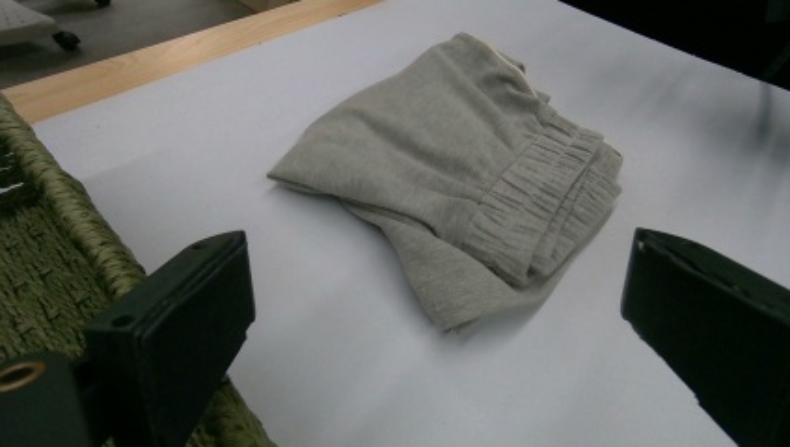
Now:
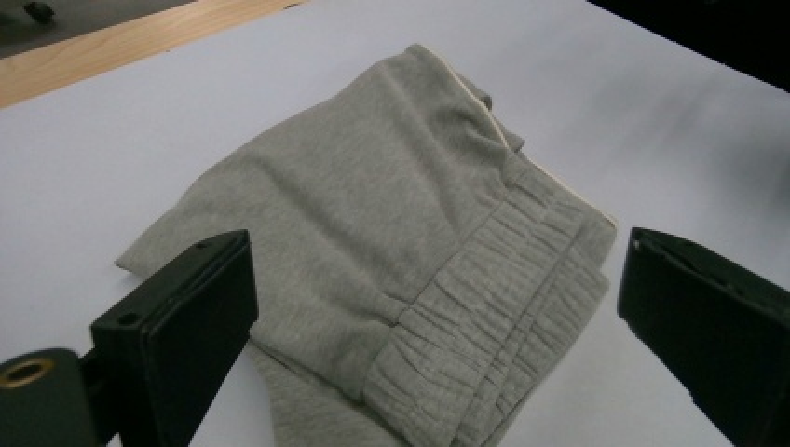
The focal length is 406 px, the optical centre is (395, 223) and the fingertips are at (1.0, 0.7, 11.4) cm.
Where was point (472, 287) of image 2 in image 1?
[529, 180]
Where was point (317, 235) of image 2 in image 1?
[408, 159]
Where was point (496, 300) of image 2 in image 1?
[547, 187]
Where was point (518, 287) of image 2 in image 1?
[561, 179]
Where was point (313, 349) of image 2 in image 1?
[431, 211]
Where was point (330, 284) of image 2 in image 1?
[428, 182]
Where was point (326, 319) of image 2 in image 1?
[435, 196]
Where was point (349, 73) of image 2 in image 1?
[410, 55]
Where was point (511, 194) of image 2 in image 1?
[546, 130]
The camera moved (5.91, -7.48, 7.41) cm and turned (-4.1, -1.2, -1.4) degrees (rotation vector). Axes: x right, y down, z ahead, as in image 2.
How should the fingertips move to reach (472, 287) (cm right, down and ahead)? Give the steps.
In image 1: (529, 180)
Lens distortion: small
Corrected for the turn = (529, 180) rotated by (4.1, 1.2, 1.4) degrees = (541, 153)
Parallax in y = 153 - 287 = -134 px
Pixels from centre = 153 - 223 = -70 px
Depth = (focal length × move down - pixels from centre × move ahead) / parallax = (406 × (-7.48) - (-70) × 7.41) / (-134) = (-3036.88 - (-518.7)) / (-134) = -2518.18 / (-134) = 18.8 cm
Right of the camera = (x - centre x) × depth / focal length = (472 - 395) × 18.8 / 406 = 3.6 cm
Down from the camera = (y - centre y) × depth / focal length = (287 - 223) × 18.8 / 406 = 3.0 cm
Offset = (right, down, depth) - fingertips = (3.6, 3.0, 18.8) - (1.0, 0.7, 11.4) = (2.6, 2.3, 7.4) cm
Between the fingers? no
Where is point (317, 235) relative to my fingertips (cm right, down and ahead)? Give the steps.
In image 1: (408, 159)
Lens distortion: small
Corrected for the turn = (408, 159) rotated by (4.1, 1.2, 1.4) degrees = (419, 129)
Parallax in y = 129 - 235 = -106 px
Pixels from centre = 129 - 223 = -94 px
Depth = (focal length × move down - pixels from centre × move ahead) / parallax = (406 × (-7.48) - (-94) × 7.41) / (-106) = (-3036.88 - (-696.54)) / (-106) = -2340.34 / (-106) = 22.1 cm
Right of the camera = (x - centre x) × depth / focal length = (317 - 395) × 22.1 / 406 = -4.2 cm
Down from the camera = (y - centre y) × depth / focal length = (235 - 223) × 22.1 / 406 = 0.7 cm
Offset = (right, down, depth) - fingertips = (-4.2, 0.7, 22.1) - (1.0, 0.7, 11.4) = (-5.2, 0.0, 10.7) cm
Between the fingers? no
